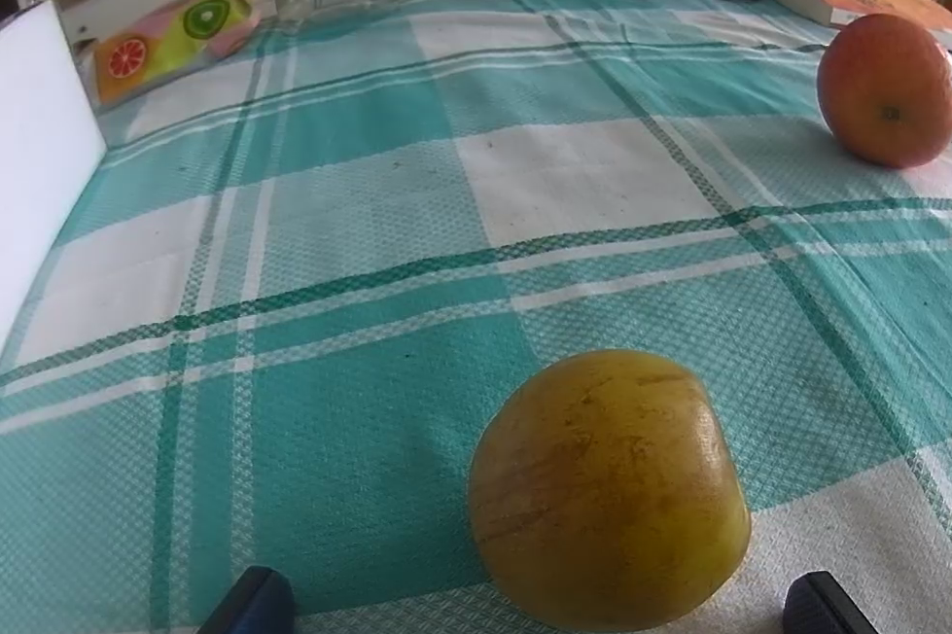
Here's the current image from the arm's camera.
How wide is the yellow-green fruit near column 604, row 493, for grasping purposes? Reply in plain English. A gripper closing on the yellow-green fruit near column 604, row 493 needs an opening of about 4.2 cm.
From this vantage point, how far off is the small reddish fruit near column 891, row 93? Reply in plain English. From where the picture was taken, the small reddish fruit near column 891, row 93 is about 18.1 cm away.
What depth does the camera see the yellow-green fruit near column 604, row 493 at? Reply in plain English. Relative to the camera, the yellow-green fruit near column 604, row 493 sits at a depth of 8.1 cm.
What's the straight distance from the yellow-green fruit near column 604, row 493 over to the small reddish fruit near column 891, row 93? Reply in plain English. Measured point to point, the yellow-green fruit near column 604, row 493 and the small reddish fruit near column 891, row 93 are 21.2 cm apart.
